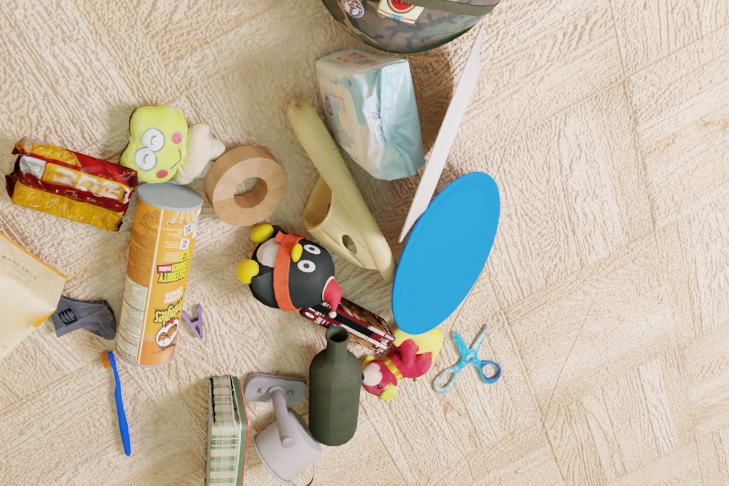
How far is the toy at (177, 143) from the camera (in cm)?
76.8
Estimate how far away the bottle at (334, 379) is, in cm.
93.8
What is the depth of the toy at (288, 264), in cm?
83.9
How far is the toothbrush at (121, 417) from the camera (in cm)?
93.8
